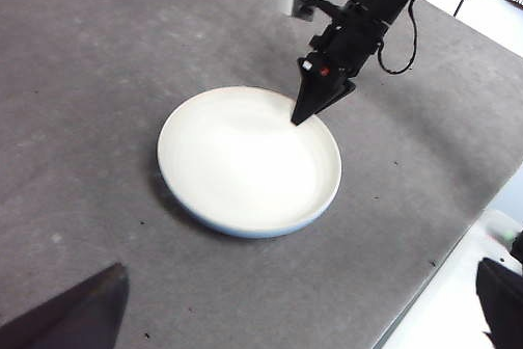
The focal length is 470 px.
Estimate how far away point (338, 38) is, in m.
0.522
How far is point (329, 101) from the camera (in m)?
0.581
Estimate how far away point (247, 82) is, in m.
0.707
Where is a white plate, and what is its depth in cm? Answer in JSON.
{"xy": [253, 175], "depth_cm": 56.2}
